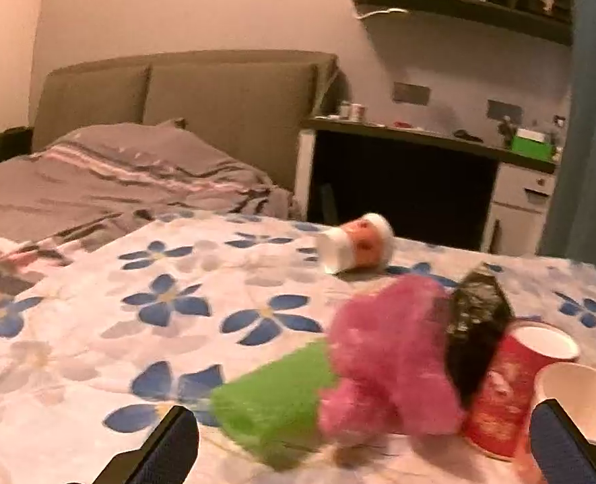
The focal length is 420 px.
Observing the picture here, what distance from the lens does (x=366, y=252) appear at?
0.52 metres

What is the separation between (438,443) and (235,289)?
0.29m

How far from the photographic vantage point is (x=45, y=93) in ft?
7.05

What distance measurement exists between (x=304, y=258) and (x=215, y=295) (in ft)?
0.54

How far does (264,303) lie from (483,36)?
1.91m

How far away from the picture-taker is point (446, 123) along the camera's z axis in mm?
1888

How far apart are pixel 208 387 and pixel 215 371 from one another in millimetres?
21

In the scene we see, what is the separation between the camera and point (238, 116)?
6.015 feet

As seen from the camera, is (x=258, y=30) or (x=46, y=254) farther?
(x=258, y=30)

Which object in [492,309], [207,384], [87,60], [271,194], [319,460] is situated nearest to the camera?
[319,460]

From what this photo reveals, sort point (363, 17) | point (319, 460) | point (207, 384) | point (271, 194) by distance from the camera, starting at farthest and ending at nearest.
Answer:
1. point (363, 17)
2. point (271, 194)
3. point (207, 384)
4. point (319, 460)

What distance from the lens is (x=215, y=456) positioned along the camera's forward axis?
0.23 m

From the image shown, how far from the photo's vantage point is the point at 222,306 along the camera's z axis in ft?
1.40

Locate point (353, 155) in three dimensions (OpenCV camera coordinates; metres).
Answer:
(0.229, -0.377, 1.740)

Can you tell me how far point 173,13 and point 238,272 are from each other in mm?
2155

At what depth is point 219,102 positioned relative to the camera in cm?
186.2

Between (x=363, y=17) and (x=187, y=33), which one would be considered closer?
(x=363, y=17)

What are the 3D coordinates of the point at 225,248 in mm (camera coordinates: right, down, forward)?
(-105, 7, 592)

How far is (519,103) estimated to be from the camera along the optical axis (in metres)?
1.75

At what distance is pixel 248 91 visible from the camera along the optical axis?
1.83 meters

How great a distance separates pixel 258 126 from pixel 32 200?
1.01m

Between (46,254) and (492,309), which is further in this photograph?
(46,254)

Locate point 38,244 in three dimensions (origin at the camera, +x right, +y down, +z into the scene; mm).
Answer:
(-603, -15, 815)
